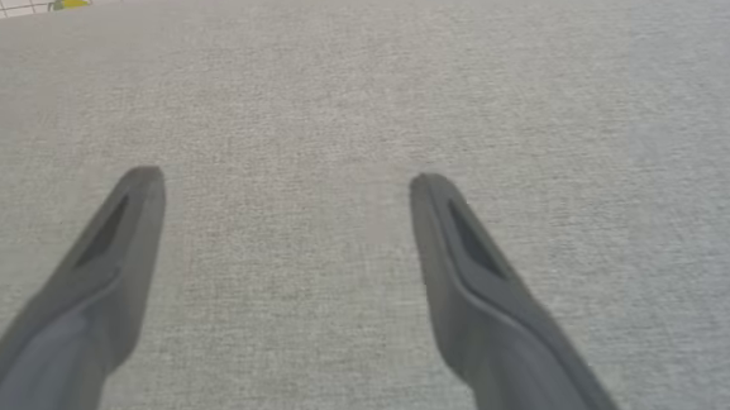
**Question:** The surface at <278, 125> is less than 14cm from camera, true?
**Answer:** no

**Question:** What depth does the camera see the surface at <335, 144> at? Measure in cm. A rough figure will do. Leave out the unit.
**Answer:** 27

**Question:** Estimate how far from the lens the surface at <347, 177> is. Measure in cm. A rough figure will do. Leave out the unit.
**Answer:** 26

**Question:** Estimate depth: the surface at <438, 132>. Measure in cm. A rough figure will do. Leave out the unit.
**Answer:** 28

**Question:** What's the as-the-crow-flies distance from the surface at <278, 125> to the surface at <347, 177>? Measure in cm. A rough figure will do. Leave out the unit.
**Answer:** 5

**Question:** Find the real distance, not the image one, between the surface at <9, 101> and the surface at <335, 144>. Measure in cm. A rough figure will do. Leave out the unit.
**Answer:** 19

